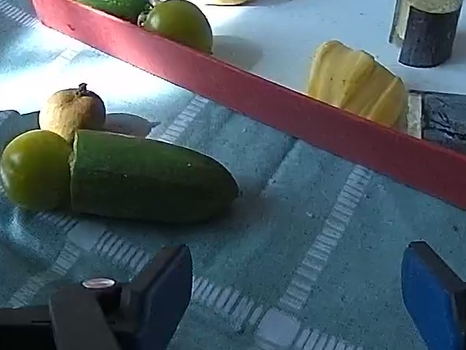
> Can the hand, opened 2 centimetres, get around the small cucumber seen at <121, 177>? (Y/N)
N
> Need to know how long the small cucumber seen at <121, 177> is before moving on. Use centimetres.
6.6 centimetres.
